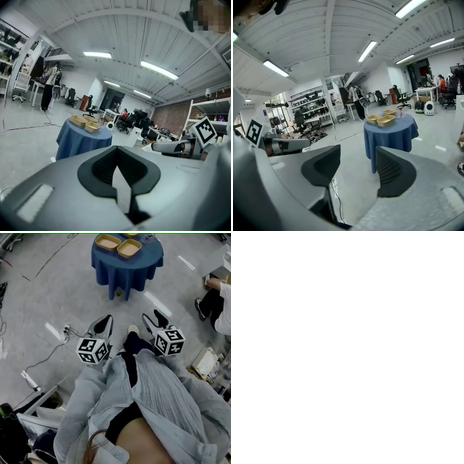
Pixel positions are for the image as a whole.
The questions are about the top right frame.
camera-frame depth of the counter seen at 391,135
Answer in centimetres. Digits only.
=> 41.1
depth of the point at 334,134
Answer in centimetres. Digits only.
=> 225.1
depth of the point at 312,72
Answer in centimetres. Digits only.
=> 304.6
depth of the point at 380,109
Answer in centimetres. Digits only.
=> 344.9
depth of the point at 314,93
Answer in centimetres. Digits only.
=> 293.6
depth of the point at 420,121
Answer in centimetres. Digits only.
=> 117.8
